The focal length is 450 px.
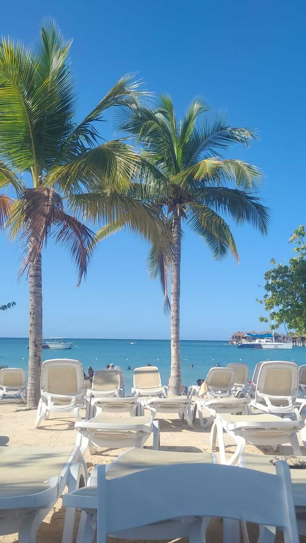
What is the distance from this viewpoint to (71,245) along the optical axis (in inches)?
409

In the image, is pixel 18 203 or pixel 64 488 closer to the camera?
pixel 64 488

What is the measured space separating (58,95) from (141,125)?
3.70 m

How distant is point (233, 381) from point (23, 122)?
697cm

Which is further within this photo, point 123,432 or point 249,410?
point 249,410

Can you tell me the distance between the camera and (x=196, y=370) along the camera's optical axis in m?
40.8

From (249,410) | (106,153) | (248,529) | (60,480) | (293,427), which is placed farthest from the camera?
(106,153)

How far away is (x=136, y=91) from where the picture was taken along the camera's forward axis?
1015cm

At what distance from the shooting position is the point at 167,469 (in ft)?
4.24

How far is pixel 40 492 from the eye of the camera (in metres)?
2.11

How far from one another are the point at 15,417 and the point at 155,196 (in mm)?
7304

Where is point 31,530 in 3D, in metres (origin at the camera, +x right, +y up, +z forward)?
(-0.59, -1.25, 2.11)

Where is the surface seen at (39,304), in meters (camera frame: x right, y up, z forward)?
(-2.60, -0.76, 10.19)

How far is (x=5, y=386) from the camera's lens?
1089 centimetres

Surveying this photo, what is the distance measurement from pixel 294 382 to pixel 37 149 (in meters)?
7.13

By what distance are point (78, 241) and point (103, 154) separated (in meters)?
2.25

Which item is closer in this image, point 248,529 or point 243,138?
point 248,529

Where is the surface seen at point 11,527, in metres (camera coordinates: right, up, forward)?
(-0.70, -1.27, 2.16)

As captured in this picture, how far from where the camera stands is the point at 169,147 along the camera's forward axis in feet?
42.9

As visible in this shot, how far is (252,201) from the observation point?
1293cm

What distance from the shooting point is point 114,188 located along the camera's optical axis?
933 cm

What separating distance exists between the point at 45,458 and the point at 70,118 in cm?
872

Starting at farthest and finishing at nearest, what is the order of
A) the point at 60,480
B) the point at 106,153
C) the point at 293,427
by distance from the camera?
the point at 106,153, the point at 293,427, the point at 60,480
